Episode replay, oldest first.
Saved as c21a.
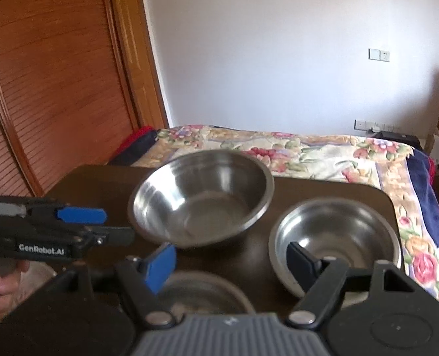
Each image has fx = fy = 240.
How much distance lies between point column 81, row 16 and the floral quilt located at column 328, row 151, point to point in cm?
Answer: about 134.3 cm
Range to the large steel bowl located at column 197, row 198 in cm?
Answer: about 32.9 cm
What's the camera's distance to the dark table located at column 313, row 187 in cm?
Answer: about 32.1 cm
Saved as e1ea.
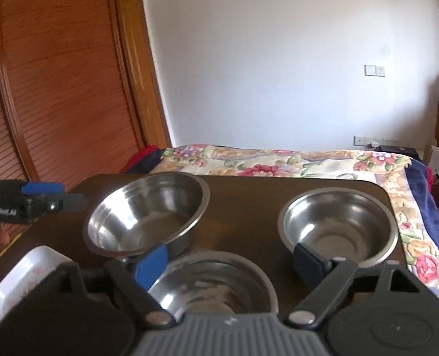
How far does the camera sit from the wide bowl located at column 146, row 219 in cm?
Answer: about 34.8 cm
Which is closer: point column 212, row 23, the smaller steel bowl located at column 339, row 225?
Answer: the smaller steel bowl located at column 339, row 225
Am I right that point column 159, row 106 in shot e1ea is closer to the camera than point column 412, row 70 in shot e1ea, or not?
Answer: no
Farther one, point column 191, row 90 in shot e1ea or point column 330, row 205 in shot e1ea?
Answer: point column 191, row 90 in shot e1ea
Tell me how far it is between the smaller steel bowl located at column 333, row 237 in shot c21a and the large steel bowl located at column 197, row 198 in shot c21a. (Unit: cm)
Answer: about 18.3 cm
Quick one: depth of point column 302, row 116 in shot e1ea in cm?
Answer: about 183.3 cm
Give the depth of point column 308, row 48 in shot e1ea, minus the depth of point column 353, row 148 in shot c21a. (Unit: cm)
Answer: 54.0 cm
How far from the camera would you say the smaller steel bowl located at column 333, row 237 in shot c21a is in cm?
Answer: about 23.0 cm
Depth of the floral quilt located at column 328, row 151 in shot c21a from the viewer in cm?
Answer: about 103.9 cm
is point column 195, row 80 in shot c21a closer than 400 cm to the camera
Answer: yes
